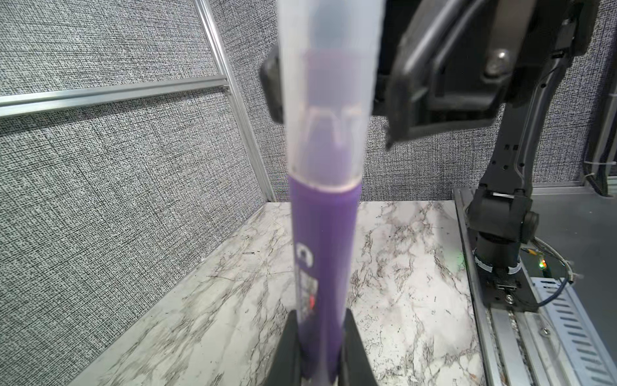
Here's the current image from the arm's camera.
Find out if point (241, 249) is farther than 1 m from the camera
Answer yes or no.
Answer: No.
What's the z-distance of point (149, 371) from the camera?
Answer: 0.407 m.
Which is the more distant of point (166, 276) and point (88, 175)?
Answer: Point (166, 276).
Please report the distance between the lens and point (308, 275).
Answer: 0.055 m.
Distance from point (146, 347) to point (308, 275)?
Answer: 0.587 m.
dist point (241, 249) to point (166, 276)?
Answer: 0.217 m.
